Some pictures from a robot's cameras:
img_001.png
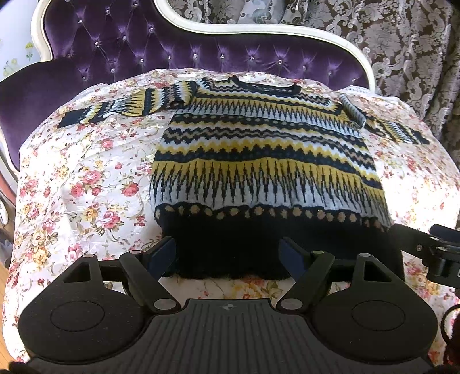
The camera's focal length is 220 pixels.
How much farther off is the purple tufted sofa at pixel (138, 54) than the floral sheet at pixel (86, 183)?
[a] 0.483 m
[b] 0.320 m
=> [b] 0.320 m
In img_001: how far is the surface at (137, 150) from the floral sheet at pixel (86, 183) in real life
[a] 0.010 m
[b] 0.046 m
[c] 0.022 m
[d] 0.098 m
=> [d] 0.098 m
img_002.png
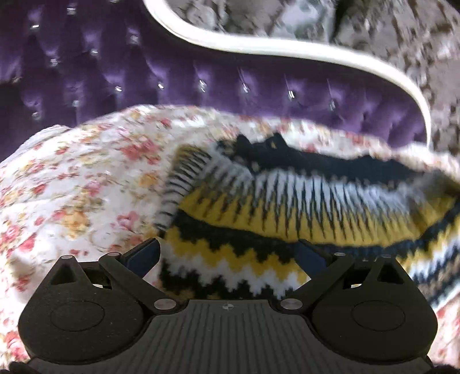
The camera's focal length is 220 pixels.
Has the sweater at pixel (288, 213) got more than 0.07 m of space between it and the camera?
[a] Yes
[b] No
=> [a] Yes
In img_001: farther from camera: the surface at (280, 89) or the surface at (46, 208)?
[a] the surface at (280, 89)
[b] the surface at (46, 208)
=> [a] the surface at (280, 89)
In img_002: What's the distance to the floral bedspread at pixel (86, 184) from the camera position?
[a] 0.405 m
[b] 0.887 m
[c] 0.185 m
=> [c] 0.185 m
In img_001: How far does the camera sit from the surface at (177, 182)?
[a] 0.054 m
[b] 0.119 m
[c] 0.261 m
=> [c] 0.261 m
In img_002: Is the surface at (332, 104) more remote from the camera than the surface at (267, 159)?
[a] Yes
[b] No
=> [a] Yes
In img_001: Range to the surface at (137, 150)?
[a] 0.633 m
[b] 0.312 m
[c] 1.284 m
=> [b] 0.312 m
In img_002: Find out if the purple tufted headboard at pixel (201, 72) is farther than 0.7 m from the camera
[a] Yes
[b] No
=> [b] No
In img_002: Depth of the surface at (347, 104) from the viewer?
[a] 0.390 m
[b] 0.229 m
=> [a] 0.390 m
